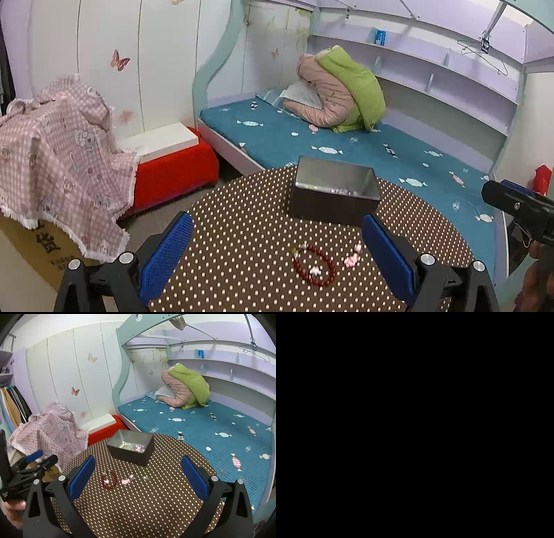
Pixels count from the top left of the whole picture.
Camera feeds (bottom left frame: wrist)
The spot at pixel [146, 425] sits 107.2cm from the camera.
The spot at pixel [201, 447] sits 68.3cm from the camera.
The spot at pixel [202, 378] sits 107.9cm from the camera.
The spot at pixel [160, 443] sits 41.1cm from the camera.
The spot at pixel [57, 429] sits 83.8cm from the camera.
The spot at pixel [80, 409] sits 135.8cm from the camera.
